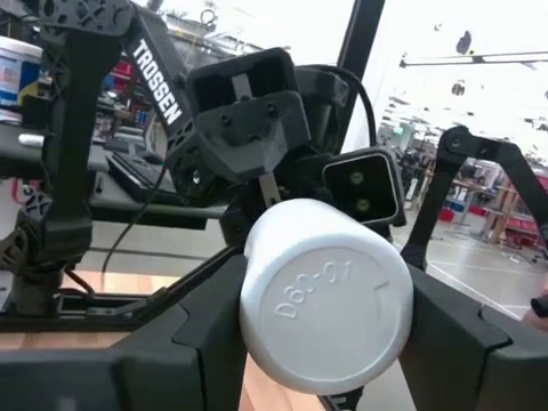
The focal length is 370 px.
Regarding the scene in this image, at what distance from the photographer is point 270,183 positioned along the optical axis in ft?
0.70

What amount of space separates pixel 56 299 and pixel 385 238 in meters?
0.46

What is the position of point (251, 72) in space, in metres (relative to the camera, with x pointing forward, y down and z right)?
(0.201, -0.072, -0.012)

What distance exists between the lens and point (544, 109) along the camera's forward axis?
4009 millimetres

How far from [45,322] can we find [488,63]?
497.4cm

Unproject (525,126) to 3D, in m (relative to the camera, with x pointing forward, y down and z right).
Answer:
(4.126, -0.911, 2.887)

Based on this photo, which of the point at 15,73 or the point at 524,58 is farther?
the point at 524,58

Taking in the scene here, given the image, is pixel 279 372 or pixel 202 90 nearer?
pixel 279 372

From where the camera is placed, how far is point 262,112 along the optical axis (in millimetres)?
195

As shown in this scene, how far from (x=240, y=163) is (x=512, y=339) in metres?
0.13

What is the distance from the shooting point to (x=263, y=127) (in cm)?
19.5

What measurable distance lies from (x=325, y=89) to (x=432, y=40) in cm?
495.2

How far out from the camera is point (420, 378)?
0.264ft

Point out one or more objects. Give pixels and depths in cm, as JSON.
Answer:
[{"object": "held bottle", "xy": [324, 293], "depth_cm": 7.9}]

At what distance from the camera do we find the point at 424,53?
4.50m

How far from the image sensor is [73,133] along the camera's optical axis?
42.3 cm

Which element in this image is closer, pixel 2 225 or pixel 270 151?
pixel 270 151

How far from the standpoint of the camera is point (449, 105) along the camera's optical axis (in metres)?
4.47
